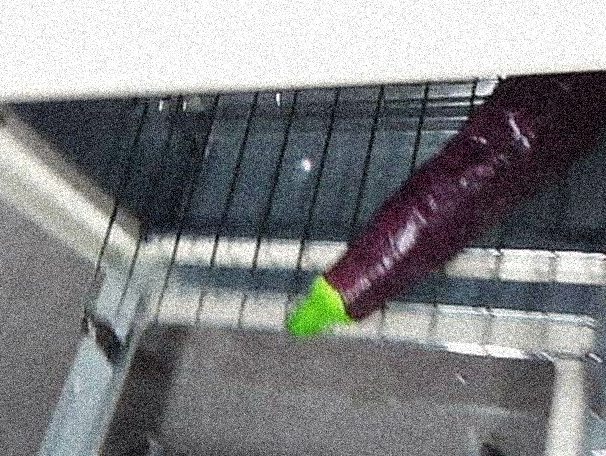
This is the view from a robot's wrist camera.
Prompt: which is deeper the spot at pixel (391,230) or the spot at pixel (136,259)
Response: The spot at pixel (136,259).

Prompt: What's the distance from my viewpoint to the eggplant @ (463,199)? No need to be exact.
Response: 33 centimetres.

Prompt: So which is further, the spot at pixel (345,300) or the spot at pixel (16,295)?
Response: The spot at pixel (16,295).

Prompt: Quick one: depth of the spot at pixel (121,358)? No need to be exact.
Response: 45 centimetres.

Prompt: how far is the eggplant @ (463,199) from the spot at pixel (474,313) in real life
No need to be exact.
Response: 7 centimetres.

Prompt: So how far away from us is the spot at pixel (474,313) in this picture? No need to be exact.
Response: 37 centimetres.

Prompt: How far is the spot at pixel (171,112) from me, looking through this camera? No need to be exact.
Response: 46 centimetres.

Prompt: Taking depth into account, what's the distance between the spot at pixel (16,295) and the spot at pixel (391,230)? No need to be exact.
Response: 31 centimetres.

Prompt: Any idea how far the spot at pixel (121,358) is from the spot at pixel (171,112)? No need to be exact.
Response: 14 centimetres.

